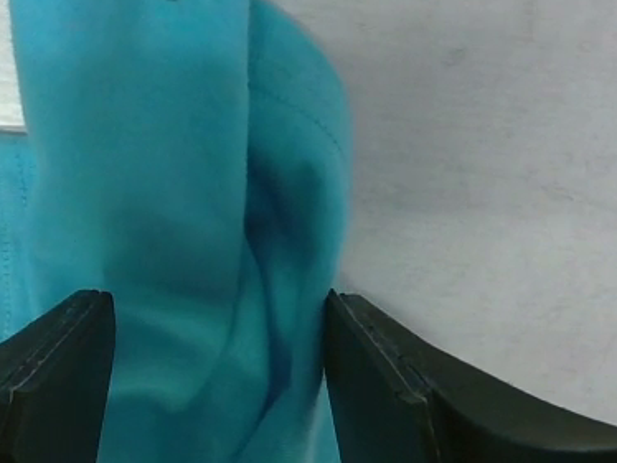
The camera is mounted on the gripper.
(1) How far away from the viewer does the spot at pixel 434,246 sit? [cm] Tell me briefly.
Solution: Depth: 19.2 centimetres.
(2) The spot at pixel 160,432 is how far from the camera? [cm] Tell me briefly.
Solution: 16.1 centimetres or so.
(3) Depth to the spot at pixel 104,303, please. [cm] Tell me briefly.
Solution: About 13.7 centimetres.
